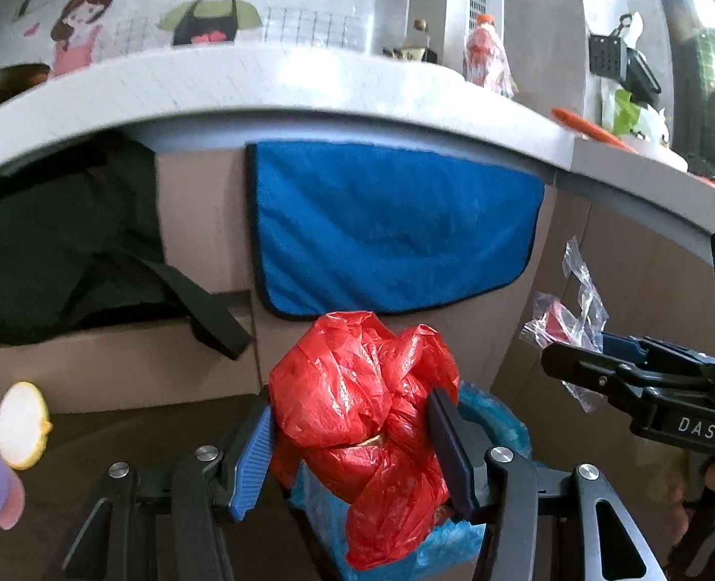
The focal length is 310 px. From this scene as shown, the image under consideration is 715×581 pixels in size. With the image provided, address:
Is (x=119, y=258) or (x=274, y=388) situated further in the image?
(x=119, y=258)

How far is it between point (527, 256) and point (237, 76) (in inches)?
15.92

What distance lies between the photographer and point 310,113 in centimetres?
23.5

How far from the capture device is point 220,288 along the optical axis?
264 millimetres

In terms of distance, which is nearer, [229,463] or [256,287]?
[229,463]

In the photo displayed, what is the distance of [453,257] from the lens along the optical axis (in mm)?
335

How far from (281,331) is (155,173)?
0.193 metres

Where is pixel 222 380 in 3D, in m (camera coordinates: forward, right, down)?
(0.308, -0.147, 0.097)

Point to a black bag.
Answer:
(47, 250)

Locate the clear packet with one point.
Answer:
(571,316)

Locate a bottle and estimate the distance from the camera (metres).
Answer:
(487, 57), 0.461 metres

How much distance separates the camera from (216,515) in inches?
2.14

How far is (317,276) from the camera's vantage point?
0.911ft

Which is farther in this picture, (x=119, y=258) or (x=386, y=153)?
(x=386, y=153)

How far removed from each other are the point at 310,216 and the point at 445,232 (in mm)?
144

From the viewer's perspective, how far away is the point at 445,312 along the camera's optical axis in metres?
0.387

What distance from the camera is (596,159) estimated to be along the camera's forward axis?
29.1cm

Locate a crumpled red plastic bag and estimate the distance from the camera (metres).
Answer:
(367, 414), 0.097 metres

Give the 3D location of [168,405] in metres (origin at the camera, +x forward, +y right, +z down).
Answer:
(0.289, -0.213, 0.126)

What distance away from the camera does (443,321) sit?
395 mm

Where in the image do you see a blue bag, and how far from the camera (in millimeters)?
(495, 424), 307 millimeters

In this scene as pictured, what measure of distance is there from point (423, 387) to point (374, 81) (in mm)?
224

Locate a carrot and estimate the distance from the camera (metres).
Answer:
[592,128], 0.275 metres
